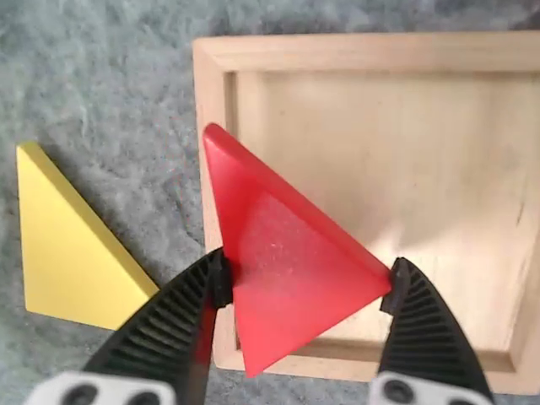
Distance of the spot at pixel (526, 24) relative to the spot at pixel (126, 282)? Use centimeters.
Approximately 15.8 centimetres
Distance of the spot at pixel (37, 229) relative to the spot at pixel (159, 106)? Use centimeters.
Approximately 6.7 centimetres
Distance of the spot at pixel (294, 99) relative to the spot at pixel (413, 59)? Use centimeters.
Approximately 3.8 centimetres
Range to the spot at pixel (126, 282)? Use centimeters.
Approximately 14.5 centimetres
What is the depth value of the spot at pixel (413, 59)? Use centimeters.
Approximately 11.3 centimetres
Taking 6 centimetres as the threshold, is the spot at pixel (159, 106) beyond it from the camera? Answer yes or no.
Yes
